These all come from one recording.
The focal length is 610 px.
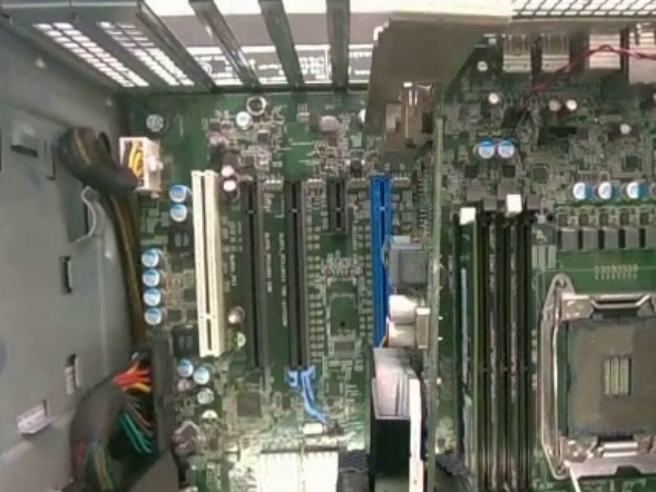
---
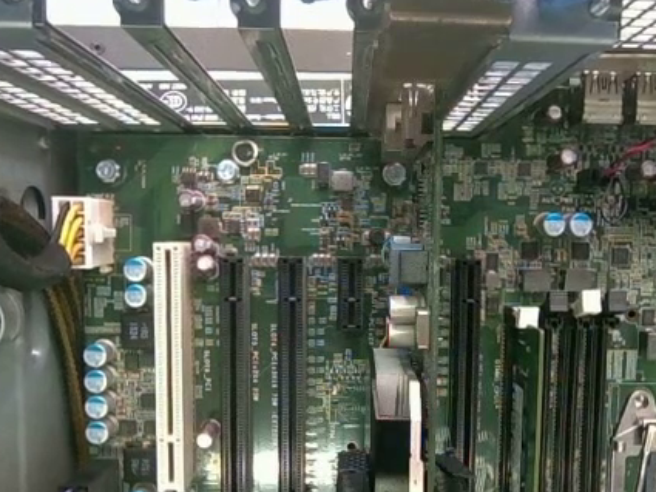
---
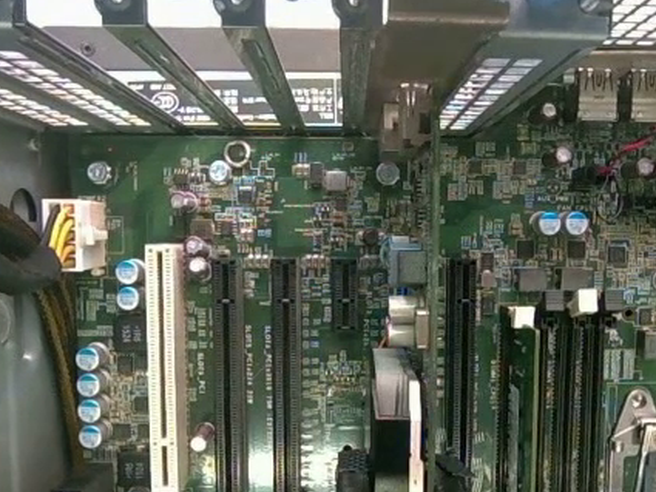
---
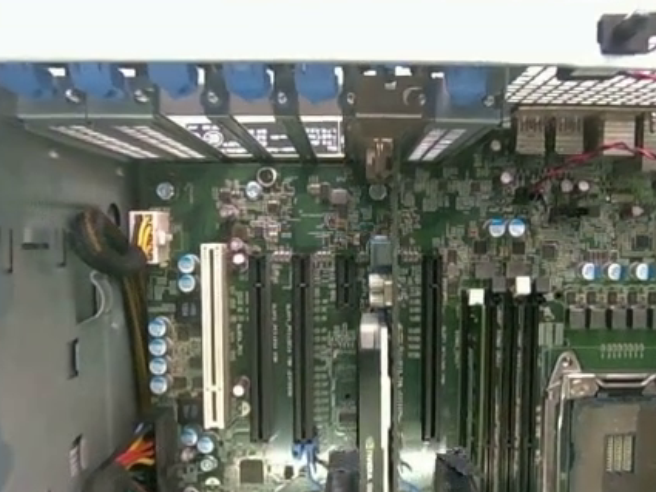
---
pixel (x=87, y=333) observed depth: 250 mm
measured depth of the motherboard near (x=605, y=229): 286 mm
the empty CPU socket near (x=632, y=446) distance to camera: 286 mm
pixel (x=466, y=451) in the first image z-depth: 289 mm
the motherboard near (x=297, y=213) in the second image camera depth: 218 mm
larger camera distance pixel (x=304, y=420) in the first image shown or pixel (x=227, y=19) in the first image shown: pixel (x=304, y=420) in the first image shown
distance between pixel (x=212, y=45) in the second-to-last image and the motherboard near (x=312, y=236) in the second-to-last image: 102 mm
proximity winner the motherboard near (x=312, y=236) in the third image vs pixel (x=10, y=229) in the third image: pixel (x=10, y=229) in the third image
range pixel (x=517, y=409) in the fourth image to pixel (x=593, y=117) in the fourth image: 141 mm
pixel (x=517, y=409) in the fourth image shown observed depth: 287 mm
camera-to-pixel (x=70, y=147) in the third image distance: 218 mm
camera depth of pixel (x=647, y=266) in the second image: 213 mm
